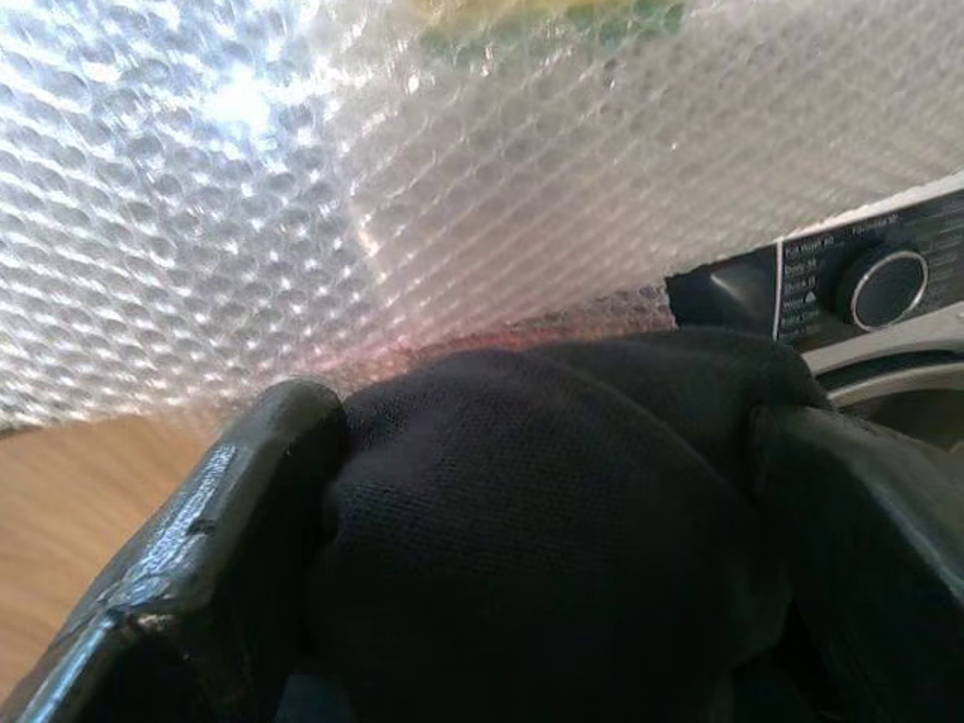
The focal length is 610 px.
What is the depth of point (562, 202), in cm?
17.7
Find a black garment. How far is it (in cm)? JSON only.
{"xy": [547, 553], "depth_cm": 8.0}
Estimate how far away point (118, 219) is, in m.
0.140
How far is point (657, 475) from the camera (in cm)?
8.9
